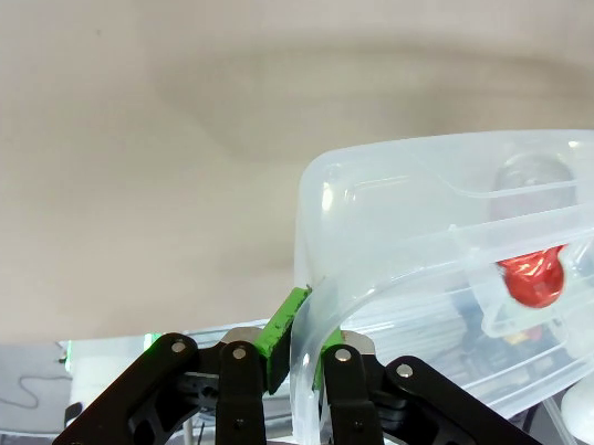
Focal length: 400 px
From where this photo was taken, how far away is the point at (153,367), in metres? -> The point at (153,367) lies at roughly 0.100 m from the camera.
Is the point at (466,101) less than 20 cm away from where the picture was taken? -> No
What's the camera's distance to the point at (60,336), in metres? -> Seen from the camera, the point at (60,336) lies at a depth of 0.418 m.
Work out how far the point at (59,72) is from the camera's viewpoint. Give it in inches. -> The distance between the lens and the point at (59,72) is 9.6 in.
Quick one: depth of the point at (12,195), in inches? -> Measured from the camera, the point at (12,195) is 11.6 in away.
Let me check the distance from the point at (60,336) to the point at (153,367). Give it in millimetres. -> Between the point at (60,336) and the point at (153,367), the distance is 416 mm.
